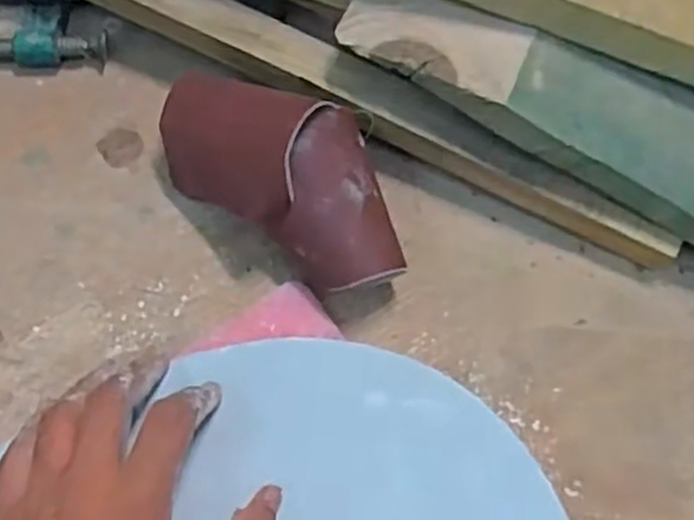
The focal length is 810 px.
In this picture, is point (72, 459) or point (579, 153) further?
point (579, 153)

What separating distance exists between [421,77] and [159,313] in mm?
202

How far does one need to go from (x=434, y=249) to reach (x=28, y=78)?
28.3cm

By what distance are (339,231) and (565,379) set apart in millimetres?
155

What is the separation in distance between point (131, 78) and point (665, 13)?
0.32 metres

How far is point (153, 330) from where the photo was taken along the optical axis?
46.4cm

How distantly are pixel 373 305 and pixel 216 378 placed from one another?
0.374ft

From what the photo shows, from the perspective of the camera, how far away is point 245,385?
0.40 meters

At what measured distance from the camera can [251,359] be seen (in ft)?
1.34

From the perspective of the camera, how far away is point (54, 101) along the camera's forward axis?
51.4 centimetres

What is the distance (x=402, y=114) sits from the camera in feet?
1.56

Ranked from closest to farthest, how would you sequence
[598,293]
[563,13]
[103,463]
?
[103,463]
[563,13]
[598,293]

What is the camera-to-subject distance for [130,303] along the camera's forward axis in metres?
0.47

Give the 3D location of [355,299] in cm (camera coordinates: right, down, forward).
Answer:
(0.5, 2.3, 47.6)

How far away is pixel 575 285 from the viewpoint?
1.579ft

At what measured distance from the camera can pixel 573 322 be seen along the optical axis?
47.4 centimetres

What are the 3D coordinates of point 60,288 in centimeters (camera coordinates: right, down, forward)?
(-16.8, 1.7, 46.9)

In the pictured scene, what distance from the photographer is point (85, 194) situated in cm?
49.3

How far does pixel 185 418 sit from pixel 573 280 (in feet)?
0.81

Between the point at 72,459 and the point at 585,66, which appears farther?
the point at 585,66

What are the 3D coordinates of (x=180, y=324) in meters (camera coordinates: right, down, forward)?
(-0.097, 0.037, 0.466)

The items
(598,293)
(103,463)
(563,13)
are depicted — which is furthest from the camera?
(598,293)
